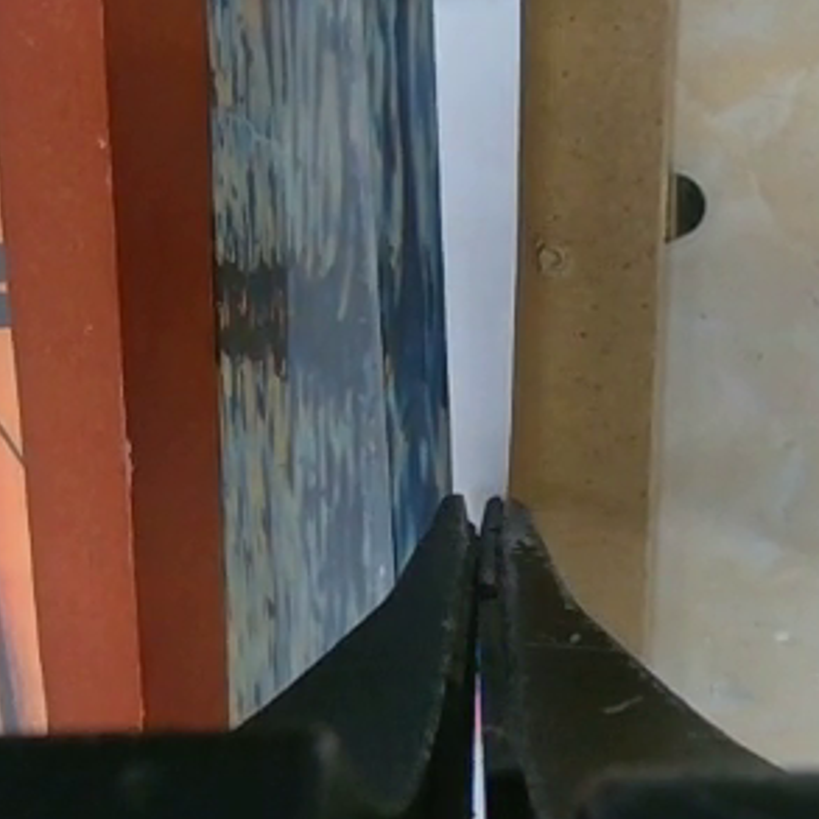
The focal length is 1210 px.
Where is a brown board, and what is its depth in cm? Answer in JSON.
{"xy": [593, 124], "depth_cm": 14.7}
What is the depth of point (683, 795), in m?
0.035
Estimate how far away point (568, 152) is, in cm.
14.9
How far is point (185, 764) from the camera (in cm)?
3.4
